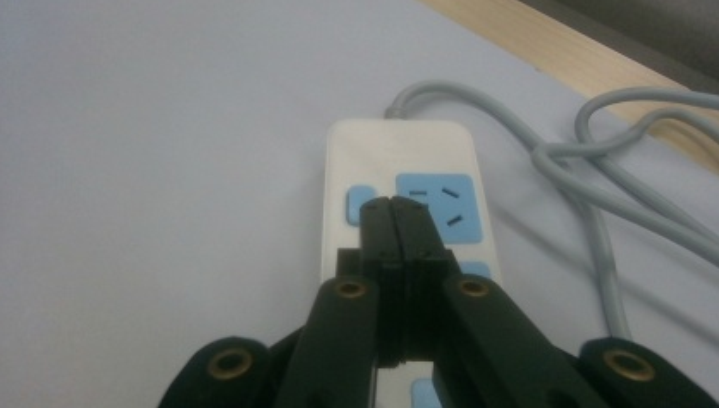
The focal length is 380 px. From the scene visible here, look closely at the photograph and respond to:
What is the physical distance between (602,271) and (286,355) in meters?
0.17

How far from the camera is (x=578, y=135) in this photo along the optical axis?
0.699 ft

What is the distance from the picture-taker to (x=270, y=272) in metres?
0.17

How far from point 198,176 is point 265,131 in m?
0.04

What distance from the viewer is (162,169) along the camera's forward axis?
199 millimetres

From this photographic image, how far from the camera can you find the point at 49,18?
0.848 ft

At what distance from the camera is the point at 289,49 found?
253mm

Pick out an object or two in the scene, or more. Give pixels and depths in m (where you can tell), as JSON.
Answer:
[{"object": "white rectangular plastic power strip", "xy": [398, 159], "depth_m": 0.172}, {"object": "rubbery grey cable", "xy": [621, 176]}]

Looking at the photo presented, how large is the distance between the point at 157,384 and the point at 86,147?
137mm

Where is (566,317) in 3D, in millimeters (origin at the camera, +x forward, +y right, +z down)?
(169, 94, 51)

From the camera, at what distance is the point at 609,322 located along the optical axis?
16.7cm

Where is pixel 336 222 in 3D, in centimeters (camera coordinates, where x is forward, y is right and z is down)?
(15.5, -1.0, 0.8)

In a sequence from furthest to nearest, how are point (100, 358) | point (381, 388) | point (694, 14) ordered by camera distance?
point (694, 14), point (100, 358), point (381, 388)

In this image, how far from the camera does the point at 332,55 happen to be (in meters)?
0.25

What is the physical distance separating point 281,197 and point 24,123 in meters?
0.16

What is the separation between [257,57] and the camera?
0.813ft

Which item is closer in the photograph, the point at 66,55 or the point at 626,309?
the point at 626,309
